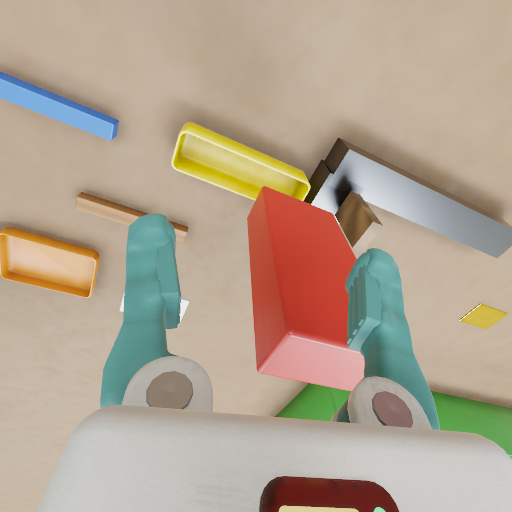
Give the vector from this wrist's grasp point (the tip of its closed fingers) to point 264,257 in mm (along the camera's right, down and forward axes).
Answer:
(2, 3, 85)

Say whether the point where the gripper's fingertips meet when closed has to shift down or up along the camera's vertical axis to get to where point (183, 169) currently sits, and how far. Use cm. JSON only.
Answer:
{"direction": "up", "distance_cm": 10.9}

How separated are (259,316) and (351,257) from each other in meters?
0.098

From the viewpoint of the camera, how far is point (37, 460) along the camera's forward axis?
101.2 cm

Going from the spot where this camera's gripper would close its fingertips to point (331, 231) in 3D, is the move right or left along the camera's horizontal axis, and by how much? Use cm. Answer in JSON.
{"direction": "right", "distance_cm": 6.2}

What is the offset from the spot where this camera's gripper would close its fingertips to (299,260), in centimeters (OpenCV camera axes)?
(2.5, 0.5, 7.5)

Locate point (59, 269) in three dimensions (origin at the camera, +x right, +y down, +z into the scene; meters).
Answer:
(-0.340, 0.023, 0.508)

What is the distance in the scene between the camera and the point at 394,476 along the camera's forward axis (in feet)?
0.141

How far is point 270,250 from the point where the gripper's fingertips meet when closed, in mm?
78

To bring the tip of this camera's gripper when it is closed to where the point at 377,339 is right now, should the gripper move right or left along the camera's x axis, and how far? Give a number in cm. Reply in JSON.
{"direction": "right", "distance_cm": 3.3}

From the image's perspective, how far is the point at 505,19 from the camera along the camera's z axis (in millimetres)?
331

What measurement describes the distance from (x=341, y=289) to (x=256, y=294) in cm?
5.6

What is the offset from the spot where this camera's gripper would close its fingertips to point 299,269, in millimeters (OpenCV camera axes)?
(24, 10, 66)

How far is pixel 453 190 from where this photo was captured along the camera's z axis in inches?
18.13

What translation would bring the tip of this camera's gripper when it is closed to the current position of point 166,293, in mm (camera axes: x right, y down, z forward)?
(-30, 12, -39)

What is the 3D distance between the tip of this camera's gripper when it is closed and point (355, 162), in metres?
0.301

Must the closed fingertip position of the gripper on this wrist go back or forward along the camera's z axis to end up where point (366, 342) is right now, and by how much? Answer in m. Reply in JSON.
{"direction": "back", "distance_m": 0.027}

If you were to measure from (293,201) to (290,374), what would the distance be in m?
0.162

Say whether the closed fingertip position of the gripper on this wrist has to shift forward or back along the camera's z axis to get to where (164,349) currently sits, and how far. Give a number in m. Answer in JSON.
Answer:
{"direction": "back", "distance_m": 0.051}

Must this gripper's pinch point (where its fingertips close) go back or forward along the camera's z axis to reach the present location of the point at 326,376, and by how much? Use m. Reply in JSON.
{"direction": "forward", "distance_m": 0.046}
